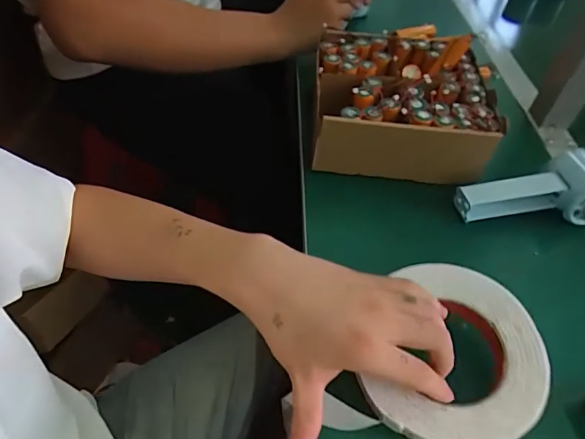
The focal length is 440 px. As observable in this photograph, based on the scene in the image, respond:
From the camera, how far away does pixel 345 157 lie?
47.6 centimetres

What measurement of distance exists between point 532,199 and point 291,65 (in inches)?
13.01

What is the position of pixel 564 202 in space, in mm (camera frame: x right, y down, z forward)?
(269, -17, 457)

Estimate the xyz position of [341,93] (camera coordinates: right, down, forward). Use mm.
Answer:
(50, -131, 465)

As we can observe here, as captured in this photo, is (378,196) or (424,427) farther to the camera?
(378,196)

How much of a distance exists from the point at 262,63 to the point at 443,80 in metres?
0.238

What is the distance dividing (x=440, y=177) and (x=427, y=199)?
0.029 meters

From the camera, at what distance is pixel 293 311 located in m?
0.293

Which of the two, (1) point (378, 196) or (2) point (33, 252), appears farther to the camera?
(1) point (378, 196)

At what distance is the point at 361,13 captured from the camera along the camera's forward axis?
723 millimetres

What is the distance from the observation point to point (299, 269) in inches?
12.34

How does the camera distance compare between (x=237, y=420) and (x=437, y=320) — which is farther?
(x=237, y=420)

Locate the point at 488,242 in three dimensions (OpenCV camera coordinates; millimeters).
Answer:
(211, 24, 491)

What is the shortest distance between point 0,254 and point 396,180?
0.381 meters

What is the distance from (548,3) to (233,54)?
639 millimetres

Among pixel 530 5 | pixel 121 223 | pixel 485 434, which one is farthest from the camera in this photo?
pixel 530 5

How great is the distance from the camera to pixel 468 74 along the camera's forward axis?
0.507 meters

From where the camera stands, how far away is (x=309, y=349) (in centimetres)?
28.7

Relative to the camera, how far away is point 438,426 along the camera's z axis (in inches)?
12.08

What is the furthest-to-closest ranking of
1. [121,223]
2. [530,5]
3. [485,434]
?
1. [530,5]
2. [121,223]
3. [485,434]

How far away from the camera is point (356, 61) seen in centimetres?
51.9

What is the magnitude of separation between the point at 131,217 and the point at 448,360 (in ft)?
0.885

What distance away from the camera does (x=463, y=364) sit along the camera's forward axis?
37.6cm
